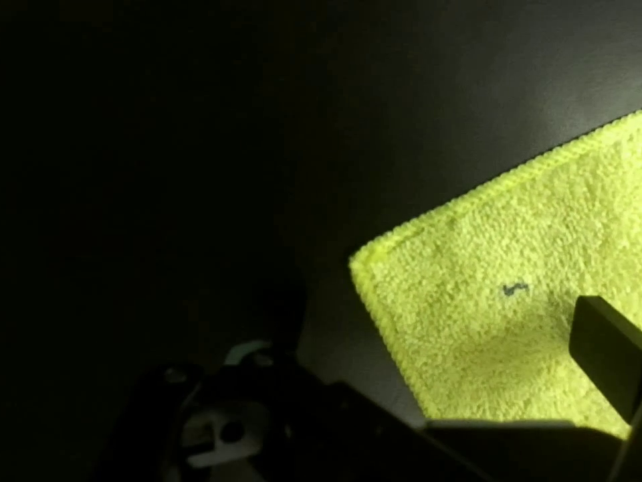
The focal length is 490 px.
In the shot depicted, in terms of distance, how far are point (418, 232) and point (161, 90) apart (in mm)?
87

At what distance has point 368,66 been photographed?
5.72 inches

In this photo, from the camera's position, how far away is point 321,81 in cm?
14.5

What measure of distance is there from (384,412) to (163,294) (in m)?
0.091

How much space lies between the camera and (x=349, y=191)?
0.151m

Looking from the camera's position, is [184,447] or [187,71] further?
[187,71]

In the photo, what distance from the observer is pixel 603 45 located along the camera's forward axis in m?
0.145

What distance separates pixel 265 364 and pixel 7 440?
0.351 feet

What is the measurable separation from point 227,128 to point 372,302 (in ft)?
0.228

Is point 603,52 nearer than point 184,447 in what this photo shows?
No

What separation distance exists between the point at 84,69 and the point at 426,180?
0.104 meters

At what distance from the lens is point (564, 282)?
6.19 inches

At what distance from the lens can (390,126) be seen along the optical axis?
14.8 cm

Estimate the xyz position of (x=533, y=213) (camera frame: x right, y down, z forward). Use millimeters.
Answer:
(68, -9, 152)

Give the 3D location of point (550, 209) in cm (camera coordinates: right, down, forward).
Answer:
(7.3, -1.0, 15.2)

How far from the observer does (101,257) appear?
0.153 metres

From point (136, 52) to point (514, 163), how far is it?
11.7 centimetres

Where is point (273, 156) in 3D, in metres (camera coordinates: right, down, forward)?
(-0.014, -0.025, 0.149)

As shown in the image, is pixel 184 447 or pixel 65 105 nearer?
pixel 184 447

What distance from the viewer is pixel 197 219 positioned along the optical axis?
0.498 ft

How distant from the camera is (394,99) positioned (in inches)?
5.79
